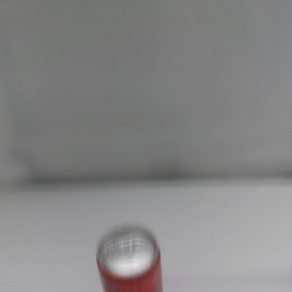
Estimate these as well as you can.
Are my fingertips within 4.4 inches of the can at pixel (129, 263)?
no
